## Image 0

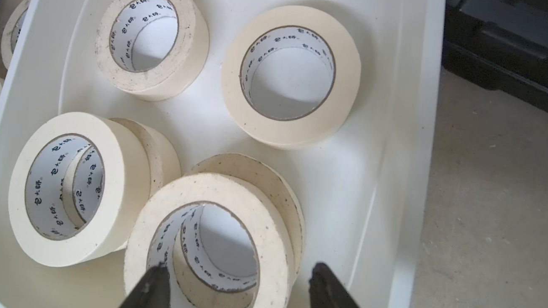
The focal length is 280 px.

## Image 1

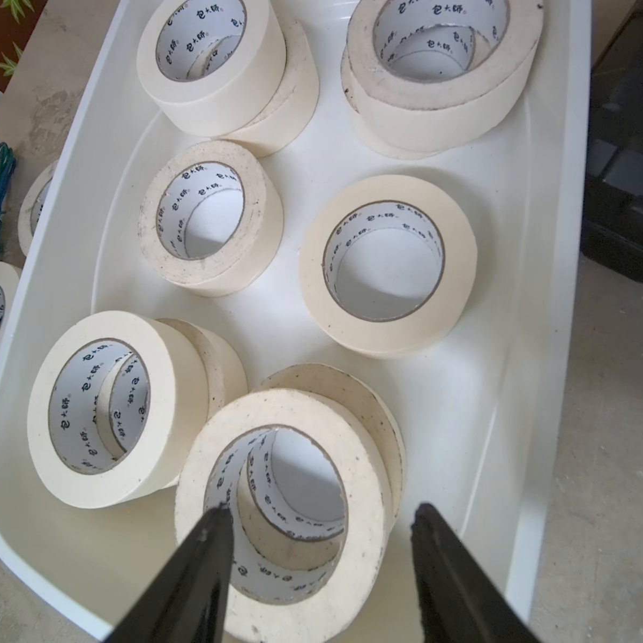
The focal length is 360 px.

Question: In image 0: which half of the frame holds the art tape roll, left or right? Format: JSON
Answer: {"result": "left"}

